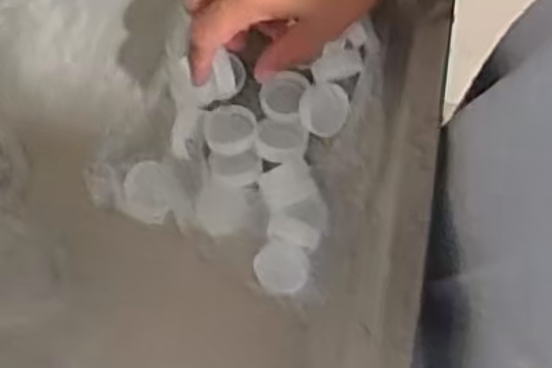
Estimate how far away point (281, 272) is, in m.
0.51
